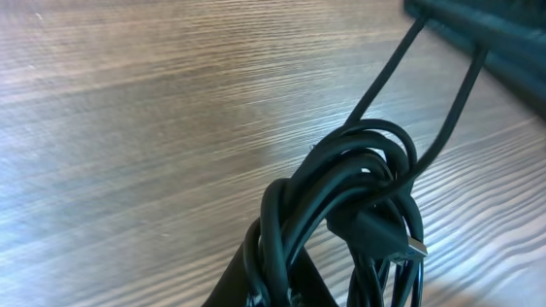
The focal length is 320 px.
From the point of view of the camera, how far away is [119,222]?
0.19m

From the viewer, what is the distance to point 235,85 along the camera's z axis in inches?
9.14

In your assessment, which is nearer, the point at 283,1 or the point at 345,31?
the point at 283,1

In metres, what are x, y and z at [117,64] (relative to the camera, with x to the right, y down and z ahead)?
(-0.101, -0.058, 0.203)

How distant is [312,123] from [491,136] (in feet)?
0.73

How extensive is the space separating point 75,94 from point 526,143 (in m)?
0.45

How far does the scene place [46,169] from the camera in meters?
0.18

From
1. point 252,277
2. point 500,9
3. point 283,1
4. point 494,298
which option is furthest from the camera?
point 494,298

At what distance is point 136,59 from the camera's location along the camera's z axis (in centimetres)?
20.8

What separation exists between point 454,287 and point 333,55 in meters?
0.24

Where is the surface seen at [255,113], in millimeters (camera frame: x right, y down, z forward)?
(-13, -30, 236)

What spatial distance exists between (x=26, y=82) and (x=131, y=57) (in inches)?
2.37

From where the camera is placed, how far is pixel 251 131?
9.16 inches

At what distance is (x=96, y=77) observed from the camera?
0.20 meters

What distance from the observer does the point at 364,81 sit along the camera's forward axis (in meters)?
0.28

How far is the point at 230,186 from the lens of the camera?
22.2 cm

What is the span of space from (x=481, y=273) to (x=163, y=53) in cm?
34.8

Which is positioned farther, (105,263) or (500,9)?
(105,263)

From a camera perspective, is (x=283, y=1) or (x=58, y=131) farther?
(x=283, y=1)

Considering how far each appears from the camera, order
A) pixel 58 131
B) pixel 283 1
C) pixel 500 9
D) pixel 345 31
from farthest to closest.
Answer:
1. pixel 345 31
2. pixel 283 1
3. pixel 58 131
4. pixel 500 9

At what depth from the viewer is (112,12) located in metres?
0.21

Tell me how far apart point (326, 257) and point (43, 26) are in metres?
0.25

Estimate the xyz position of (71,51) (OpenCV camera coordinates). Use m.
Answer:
(-0.126, -0.063, 0.194)
